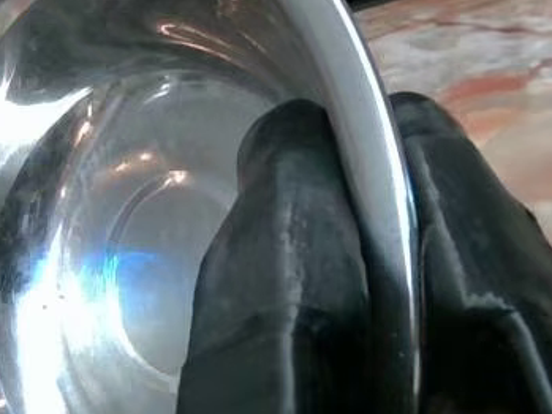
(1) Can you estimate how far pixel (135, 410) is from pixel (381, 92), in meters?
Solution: 0.097 m
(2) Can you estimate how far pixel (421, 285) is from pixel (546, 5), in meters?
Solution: 0.632 m
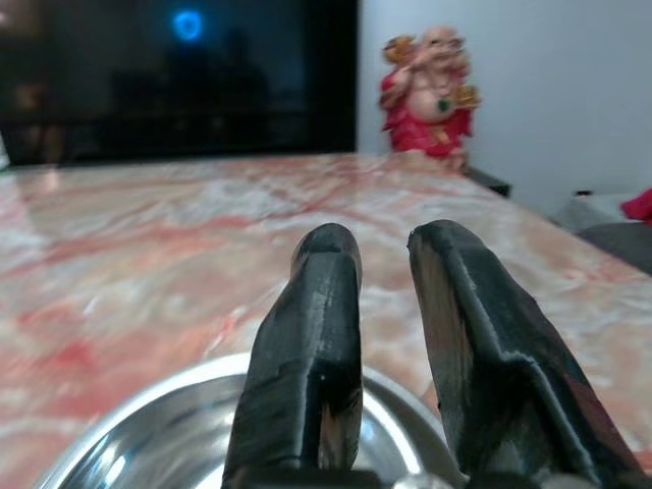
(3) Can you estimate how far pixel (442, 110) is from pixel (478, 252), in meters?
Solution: 1.244 m
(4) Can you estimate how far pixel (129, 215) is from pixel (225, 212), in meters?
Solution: 0.128 m
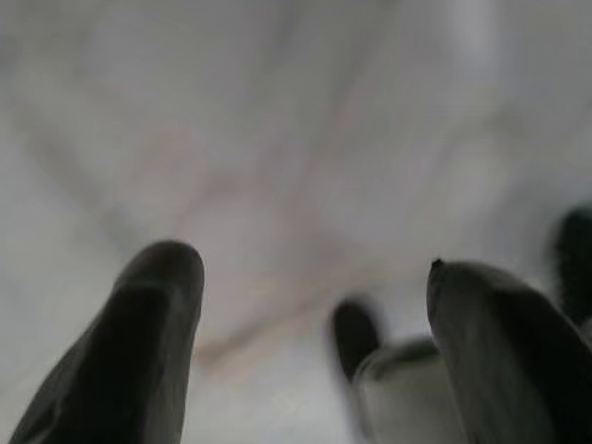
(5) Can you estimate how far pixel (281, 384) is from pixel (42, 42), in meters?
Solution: 0.635 m
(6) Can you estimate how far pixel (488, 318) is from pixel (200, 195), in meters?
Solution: 0.592 m
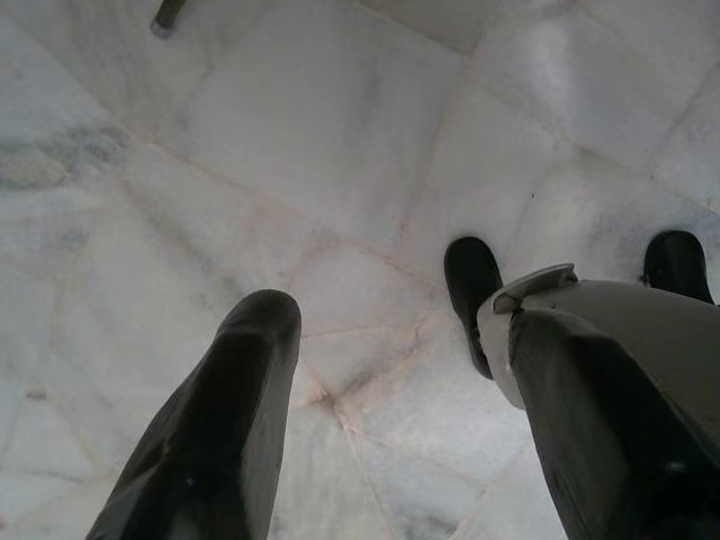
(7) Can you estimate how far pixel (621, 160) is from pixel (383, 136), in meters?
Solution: 0.310 m
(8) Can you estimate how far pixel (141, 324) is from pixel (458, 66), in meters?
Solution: 0.571 m
